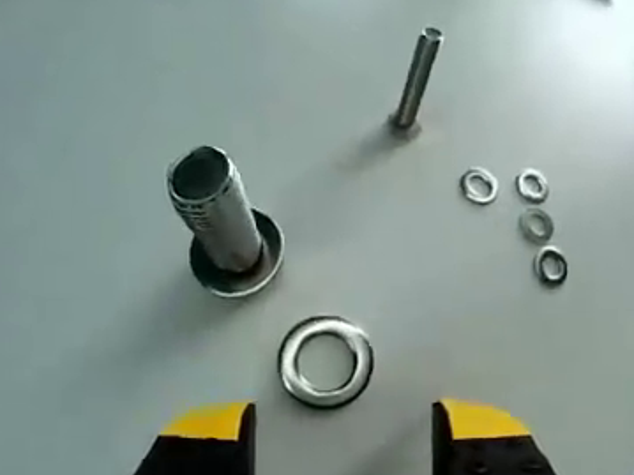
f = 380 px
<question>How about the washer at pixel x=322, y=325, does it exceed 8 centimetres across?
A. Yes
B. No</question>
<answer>B. No</answer>
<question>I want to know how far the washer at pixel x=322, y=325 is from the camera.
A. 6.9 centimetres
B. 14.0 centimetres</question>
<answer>B. 14.0 centimetres</answer>
